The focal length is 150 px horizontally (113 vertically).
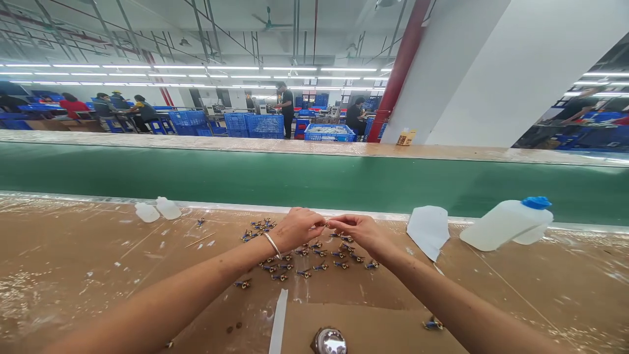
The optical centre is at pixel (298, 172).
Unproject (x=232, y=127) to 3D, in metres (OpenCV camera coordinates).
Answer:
(-1.161, -1.058, 2.718)

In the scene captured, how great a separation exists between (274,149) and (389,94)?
1.26 m

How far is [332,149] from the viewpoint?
101.4cm

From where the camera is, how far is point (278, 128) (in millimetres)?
2458

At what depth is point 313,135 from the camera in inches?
50.96

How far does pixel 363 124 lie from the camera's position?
2.83m

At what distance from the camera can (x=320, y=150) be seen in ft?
3.27

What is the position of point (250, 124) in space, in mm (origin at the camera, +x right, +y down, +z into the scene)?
(-767, -1051, 2513)

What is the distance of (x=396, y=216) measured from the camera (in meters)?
0.42

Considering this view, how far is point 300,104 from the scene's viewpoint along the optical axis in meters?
5.97

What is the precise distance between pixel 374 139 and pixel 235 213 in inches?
69.27

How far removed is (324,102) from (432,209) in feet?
21.29

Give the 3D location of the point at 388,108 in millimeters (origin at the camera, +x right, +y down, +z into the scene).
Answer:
(878, -830, 1482)

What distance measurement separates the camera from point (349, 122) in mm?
2816

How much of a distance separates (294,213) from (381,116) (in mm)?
1736

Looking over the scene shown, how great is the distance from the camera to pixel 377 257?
0.24m
